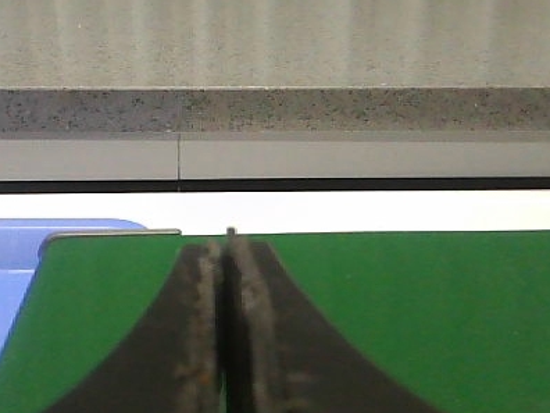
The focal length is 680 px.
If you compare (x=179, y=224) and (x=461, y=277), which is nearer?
(x=461, y=277)

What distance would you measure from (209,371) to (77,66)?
562mm

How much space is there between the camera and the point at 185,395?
2.74 inches

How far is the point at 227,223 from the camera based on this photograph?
21.53 inches

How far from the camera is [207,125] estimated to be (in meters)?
0.57

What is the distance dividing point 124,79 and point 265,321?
0.51 meters

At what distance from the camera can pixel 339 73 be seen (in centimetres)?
59.2

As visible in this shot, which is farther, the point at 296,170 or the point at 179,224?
the point at 296,170

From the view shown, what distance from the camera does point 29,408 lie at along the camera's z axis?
10.82 inches

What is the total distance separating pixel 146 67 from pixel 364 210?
22.7cm

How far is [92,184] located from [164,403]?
546 millimetres

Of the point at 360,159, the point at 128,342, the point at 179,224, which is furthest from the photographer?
the point at 360,159

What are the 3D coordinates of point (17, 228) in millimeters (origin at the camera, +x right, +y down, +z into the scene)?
(-178, 16, 464)

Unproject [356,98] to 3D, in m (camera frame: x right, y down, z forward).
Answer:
(0.067, -0.089, 0.562)

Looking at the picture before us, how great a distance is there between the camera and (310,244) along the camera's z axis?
1.273ft

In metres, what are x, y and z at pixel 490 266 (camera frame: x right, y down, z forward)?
(0.113, 0.030, 0.377)

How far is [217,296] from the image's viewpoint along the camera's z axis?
0.10 metres

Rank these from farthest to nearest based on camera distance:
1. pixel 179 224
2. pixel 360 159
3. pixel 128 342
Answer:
pixel 360 159 → pixel 179 224 → pixel 128 342

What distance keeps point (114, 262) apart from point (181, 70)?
0.27 m

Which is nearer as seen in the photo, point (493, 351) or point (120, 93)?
point (493, 351)

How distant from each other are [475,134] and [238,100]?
20.5cm

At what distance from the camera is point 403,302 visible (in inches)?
13.66

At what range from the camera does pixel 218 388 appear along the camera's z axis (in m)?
0.08
